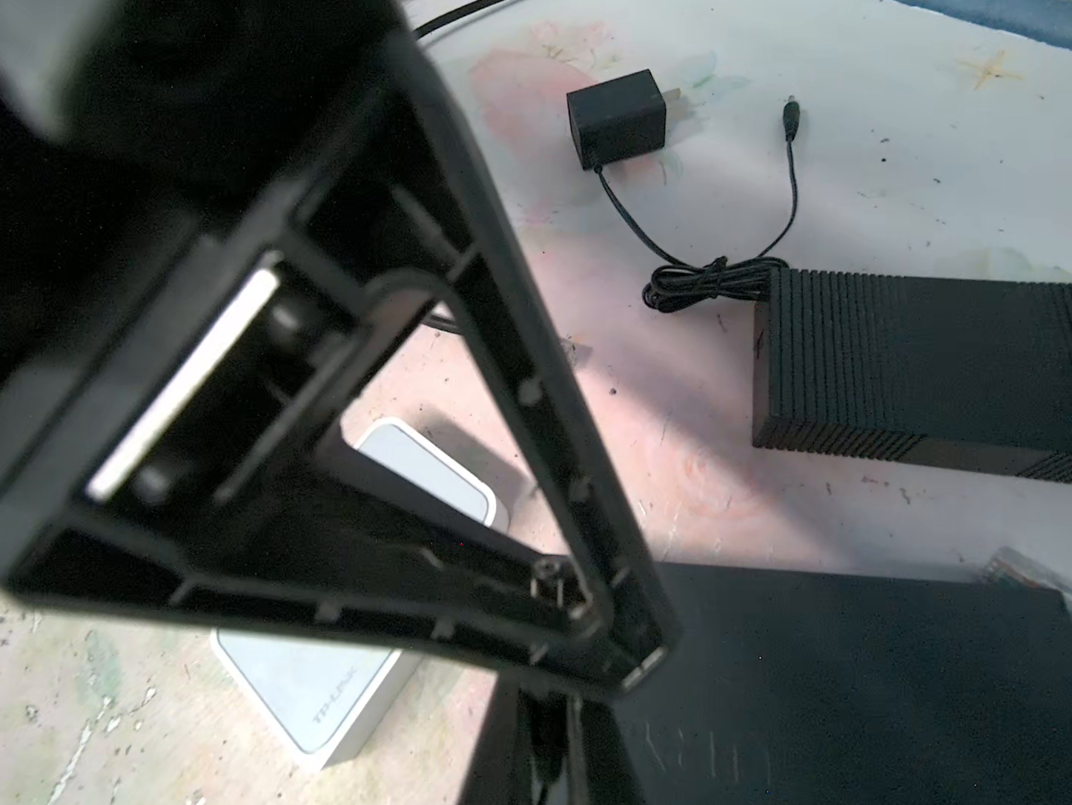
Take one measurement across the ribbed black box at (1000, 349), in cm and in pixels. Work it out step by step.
Real span ~ 6.9 cm
Opposite edges: (995, 473), (1003, 282)
Span in the image = sqrt((1003 - 995)**2 + (473 - 282)**2) = 191 px
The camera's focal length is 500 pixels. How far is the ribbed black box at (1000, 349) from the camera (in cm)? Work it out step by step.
Depth = focal length * real span / span in the image = 500 * 6.9 / 191 = 18.1 cm
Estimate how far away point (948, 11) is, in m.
0.327
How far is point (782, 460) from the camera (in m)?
0.206
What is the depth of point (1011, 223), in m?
0.237
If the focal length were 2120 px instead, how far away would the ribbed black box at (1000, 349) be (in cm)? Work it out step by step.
Depth = focal length * real span / span in the image = 2120 * 6.9 / 191 = 76.6 cm
